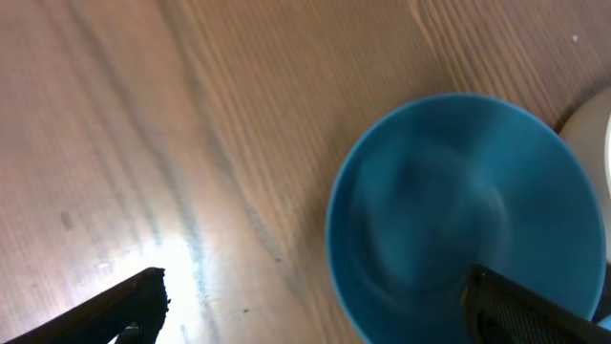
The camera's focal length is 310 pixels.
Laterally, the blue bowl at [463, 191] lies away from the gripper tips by five inches to the right.
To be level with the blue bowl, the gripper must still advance six inches.
